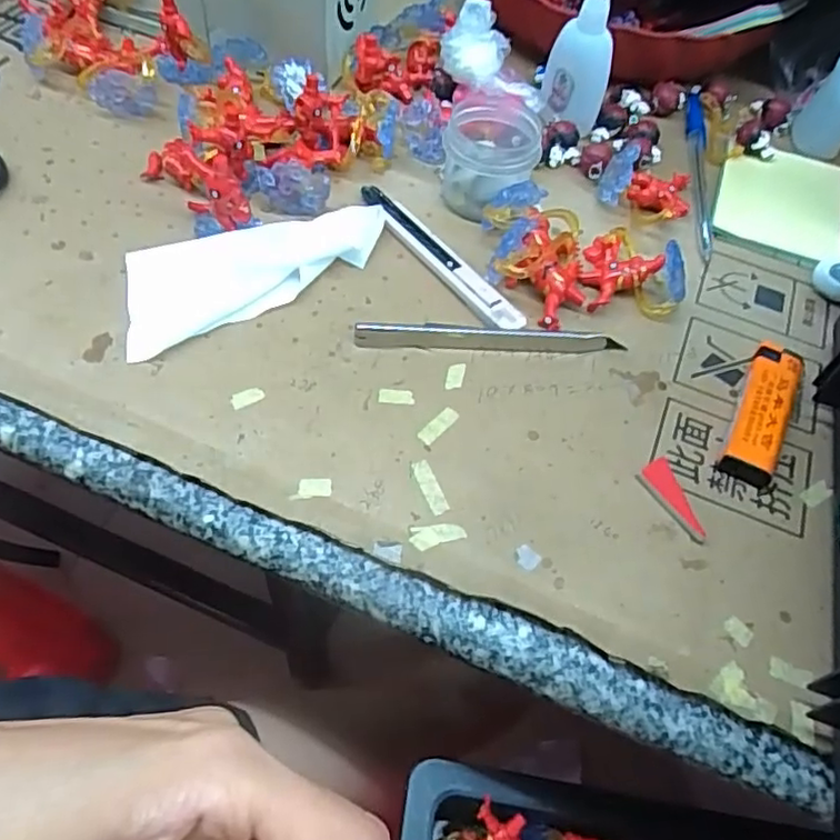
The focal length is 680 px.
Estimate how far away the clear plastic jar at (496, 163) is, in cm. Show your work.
Edge pixels: (480, 92), (480, 222)
True span across the line of sight ≈ 7.4 cm
Span in pixels = 222 - 92 = 130 px
Depth = focal length · true span / span in pixels = 680 · 7.4 / 130 = 38.7 cm
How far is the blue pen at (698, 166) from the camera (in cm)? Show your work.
Edge pixels: (693, 91), (703, 261)
True span across the line of sight ≈ 10.8 cm
Span in pixels = √((703 - 693)² + (261 - 91)²) = 170 px
Depth = focal length · true span / span in pixels = 680 · 10.8 / 170 = 43.2 cm
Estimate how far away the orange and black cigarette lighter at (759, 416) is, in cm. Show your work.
Edge pixels: (785, 349), (741, 481)
True span across the line of sight ≈ 6.6 cm
Span in pixels = √((785 - 741)² + (481 - 349)²) = 139 px
Depth = focal length · true span / span in pixels = 680 · 6.6 / 139 = 32.3 cm
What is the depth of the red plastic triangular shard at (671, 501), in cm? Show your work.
Edge pixels: (645, 465), (705, 538)
True span across the line of sight ≈ 4.1 cm
Span in pixels = √((705 - 645)² + (538 - 465)²) = 94 px
Depth = focal length · true span / span in pixels = 680 · 4.1 / 94 = 29.7 cm
